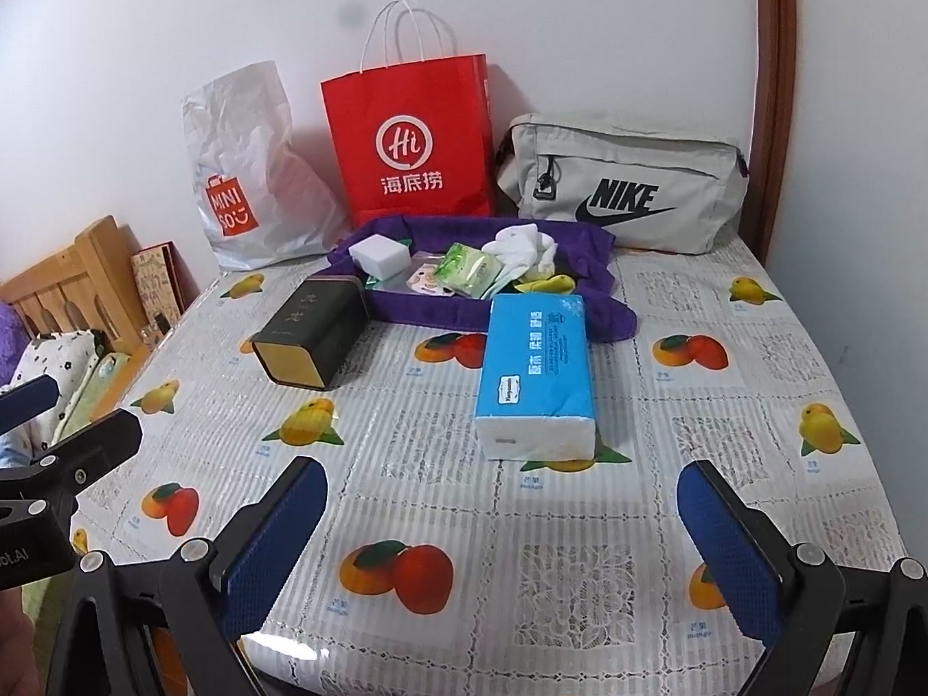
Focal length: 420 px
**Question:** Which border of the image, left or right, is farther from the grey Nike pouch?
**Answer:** left

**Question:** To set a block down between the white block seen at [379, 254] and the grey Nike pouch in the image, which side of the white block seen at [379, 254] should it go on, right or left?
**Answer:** right

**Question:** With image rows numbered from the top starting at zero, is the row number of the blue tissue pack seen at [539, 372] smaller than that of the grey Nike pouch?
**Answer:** no

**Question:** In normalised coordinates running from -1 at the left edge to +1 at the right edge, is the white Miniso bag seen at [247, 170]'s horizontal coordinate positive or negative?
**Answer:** negative

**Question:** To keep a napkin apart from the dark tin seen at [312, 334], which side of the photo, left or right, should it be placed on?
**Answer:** right

